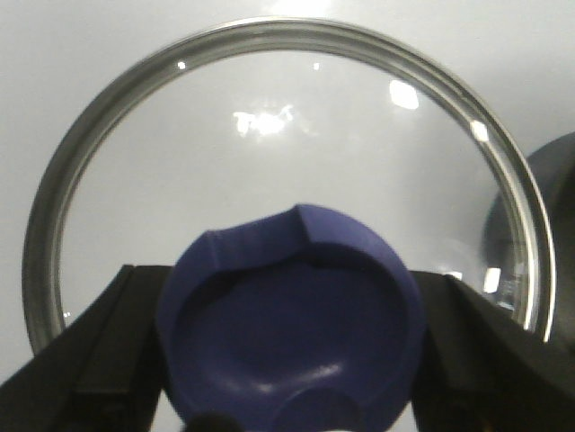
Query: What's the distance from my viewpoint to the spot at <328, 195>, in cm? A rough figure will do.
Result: 29cm
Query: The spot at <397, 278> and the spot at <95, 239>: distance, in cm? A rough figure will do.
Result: 26cm
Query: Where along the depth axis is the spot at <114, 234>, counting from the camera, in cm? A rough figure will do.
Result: 30cm
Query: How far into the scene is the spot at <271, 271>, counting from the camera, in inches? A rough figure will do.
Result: 3in
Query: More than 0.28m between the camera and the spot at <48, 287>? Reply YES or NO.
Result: NO
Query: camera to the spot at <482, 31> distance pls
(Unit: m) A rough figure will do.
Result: 0.29m
